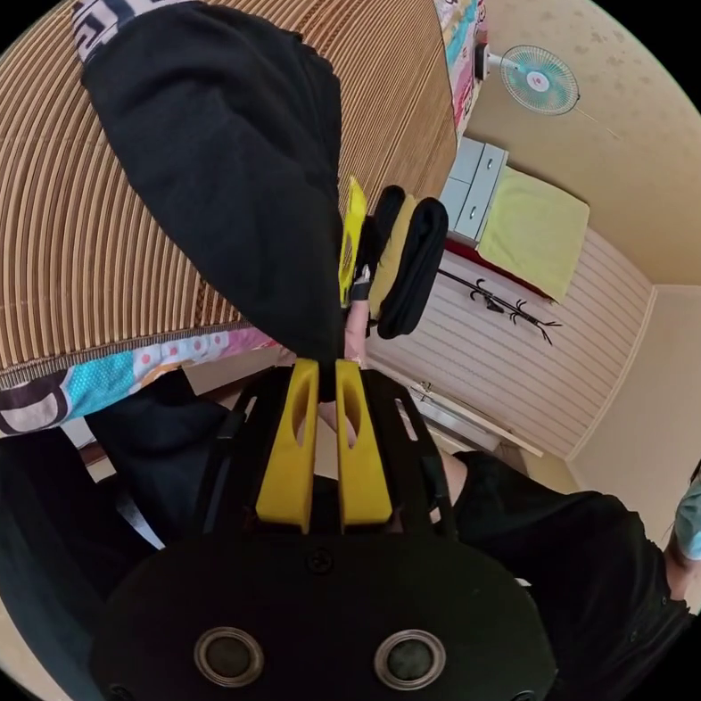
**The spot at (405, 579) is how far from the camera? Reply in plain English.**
In this image, the depth of the spot at (405, 579) is roughly 40 millimeters.

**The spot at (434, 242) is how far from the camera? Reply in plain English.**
In this image, the depth of the spot at (434, 242) is roughly 406 millimeters.

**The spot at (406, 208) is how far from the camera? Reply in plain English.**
In this image, the depth of the spot at (406, 208) is roughly 402 millimeters.

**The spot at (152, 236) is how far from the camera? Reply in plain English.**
In this image, the depth of the spot at (152, 236) is roughly 108 millimeters.

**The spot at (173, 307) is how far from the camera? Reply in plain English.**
In this image, the depth of the spot at (173, 307) is roughly 144 millimeters.

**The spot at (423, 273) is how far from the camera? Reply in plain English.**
In this image, the depth of the spot at (423, 273) is roughly 433 millimeters.

